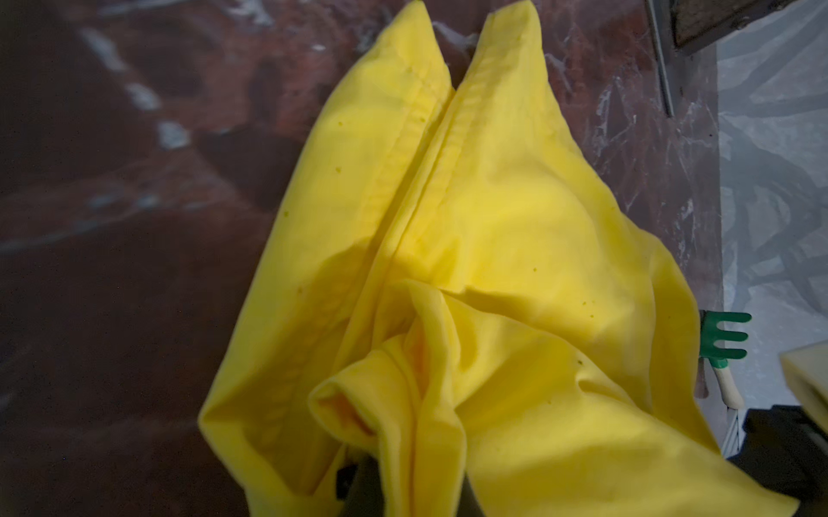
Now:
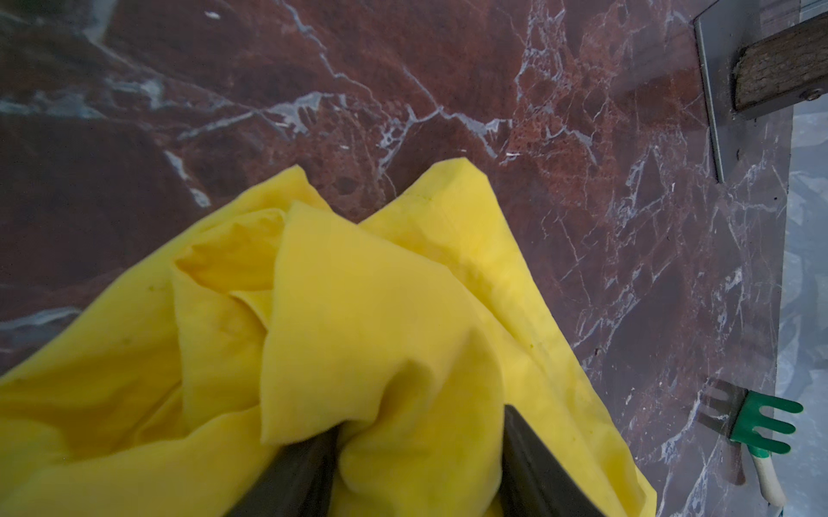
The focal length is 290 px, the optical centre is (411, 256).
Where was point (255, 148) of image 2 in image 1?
[208, 39]
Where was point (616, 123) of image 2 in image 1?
[583, 50]
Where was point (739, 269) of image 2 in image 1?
[690, 200]
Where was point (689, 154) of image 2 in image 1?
[644, 88]
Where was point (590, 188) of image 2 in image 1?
[567, 115]
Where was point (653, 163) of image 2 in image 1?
[617, 94]
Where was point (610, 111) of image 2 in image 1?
[577, 37]
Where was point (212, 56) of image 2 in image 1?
out of view
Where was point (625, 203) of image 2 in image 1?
[598, 133]
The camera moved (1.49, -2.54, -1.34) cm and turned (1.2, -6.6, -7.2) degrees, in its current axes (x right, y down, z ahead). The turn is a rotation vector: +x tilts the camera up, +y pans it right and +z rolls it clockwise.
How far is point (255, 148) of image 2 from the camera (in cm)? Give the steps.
Match in image 1: (208, 39)
Lens distortion: small, but non-square pixels can throw off triangulation
Depth ≈ 9.9 cm
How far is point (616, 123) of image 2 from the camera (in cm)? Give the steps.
Match in image 1: (583, 50)
Lens distortion: small, but non-square pixels can throw off triangulation
Depth ≈ 19.9 cm
